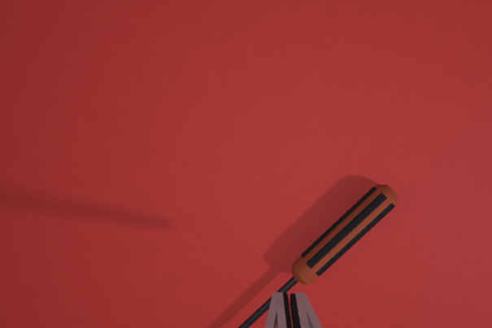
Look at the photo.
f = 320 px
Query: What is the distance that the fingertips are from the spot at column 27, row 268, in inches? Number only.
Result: 6
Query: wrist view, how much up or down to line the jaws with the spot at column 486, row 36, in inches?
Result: up by 4
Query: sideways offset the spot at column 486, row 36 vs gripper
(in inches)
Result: right by 4
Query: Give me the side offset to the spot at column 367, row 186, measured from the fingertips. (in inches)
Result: right by 2
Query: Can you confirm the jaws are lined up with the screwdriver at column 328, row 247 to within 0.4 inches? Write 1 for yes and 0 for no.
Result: 0
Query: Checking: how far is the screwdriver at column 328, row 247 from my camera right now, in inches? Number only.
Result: 6
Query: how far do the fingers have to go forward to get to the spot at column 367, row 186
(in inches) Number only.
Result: 2
